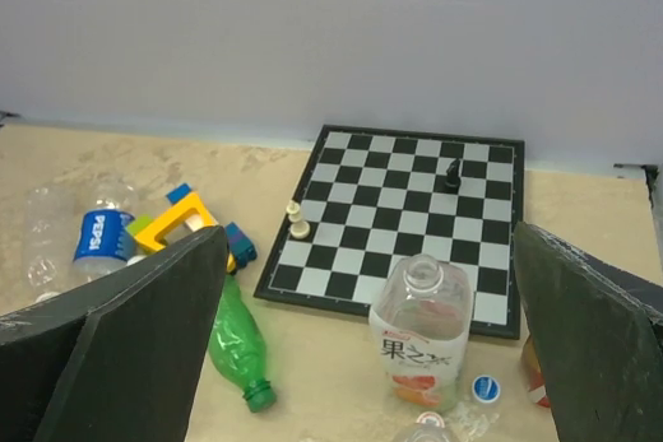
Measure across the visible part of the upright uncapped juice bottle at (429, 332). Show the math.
Actual span ≈ 8.3 cm
Edges: (369, 319), (467, 340)
Apparent span = sqrt((467 - 369)^2 + (340 - 319)^2) = 100 px
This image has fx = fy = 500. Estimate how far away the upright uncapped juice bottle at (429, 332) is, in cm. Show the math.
Depth = focal length * actual span / apparent span = 500 * 8.3 / 100 = 41.5 cm
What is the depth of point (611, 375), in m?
0.088
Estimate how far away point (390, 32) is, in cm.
66.5
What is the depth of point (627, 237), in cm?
64.5
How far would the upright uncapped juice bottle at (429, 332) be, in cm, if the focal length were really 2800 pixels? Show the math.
Depth = focal length * actual span / apparent span = 2800 * 8.3 / 100 = 232.4 cm
